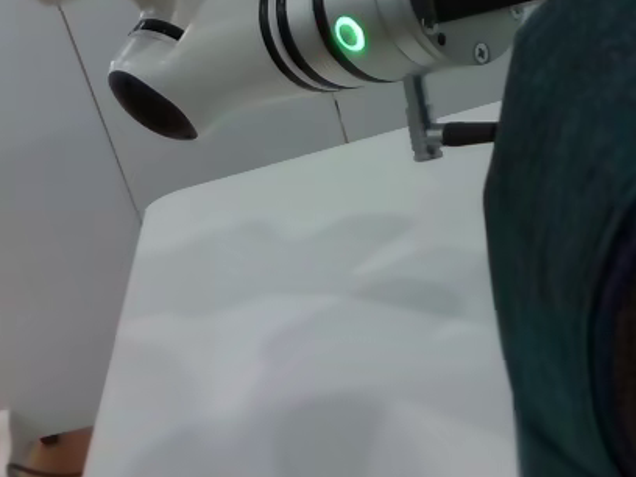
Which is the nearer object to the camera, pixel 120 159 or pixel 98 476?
pixel 98 476

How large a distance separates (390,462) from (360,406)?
1.58 inches

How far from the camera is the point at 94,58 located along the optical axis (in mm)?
1367

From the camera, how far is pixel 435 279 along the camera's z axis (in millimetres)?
471

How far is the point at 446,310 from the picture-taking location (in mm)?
441

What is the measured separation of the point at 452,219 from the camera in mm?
534

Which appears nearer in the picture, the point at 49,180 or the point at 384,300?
the point at 384,300

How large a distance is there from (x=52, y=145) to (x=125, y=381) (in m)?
1.039

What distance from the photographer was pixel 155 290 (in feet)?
1.750

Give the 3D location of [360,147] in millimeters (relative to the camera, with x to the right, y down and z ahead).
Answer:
(31, -67, 686)

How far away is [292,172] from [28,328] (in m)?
0.998

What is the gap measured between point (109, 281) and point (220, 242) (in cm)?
96.8

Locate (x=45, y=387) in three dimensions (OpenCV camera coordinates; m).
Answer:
(-0.447, 0.244, 1.581)

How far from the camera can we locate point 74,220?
1464 millimetres

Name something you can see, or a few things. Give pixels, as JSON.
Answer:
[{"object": "green light", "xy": [354, 35]}]

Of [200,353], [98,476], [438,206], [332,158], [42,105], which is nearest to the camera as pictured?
[98,476]

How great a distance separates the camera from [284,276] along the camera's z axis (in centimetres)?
51.3

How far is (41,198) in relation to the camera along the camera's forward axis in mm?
1451
